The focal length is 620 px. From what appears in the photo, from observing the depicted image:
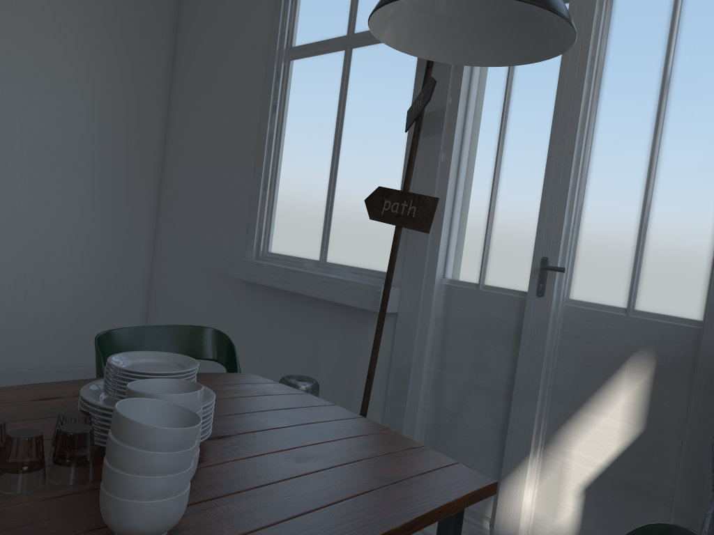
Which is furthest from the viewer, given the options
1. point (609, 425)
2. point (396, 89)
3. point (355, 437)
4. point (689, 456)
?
point (396, 89)

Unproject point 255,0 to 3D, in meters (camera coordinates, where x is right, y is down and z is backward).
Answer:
(-0.72, -1.98, -4.40)

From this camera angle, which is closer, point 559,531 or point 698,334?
point 698,334

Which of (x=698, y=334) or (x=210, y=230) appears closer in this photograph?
(x=698, y=334)

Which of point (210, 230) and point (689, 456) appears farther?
point (210, 230)

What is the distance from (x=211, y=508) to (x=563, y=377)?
6.26 ft

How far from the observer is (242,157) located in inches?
174

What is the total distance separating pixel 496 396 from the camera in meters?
2.90

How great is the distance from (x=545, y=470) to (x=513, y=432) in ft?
0.68

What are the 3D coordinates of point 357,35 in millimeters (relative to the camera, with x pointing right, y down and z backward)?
(2, -1463, -3710)

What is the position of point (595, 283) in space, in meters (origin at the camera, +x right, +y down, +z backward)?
(1.00, 0.02, -2.60)

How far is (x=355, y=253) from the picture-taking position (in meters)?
3.64

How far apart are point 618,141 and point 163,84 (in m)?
3.96

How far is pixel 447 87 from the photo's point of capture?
10.2 ft

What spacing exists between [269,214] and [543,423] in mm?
2355

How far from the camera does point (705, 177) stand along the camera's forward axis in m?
2.31

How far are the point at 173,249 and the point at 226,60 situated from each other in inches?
61.5

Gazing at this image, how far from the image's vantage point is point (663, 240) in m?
2.41

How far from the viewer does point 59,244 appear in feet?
15.8

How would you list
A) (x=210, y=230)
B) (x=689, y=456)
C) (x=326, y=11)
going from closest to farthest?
(x=689, y=456) → (x=326, y=11) → (x=210, y=230)

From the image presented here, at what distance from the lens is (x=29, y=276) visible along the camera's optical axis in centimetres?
470

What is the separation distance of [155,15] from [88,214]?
1.74 meters

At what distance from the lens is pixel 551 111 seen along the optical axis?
2779 mm
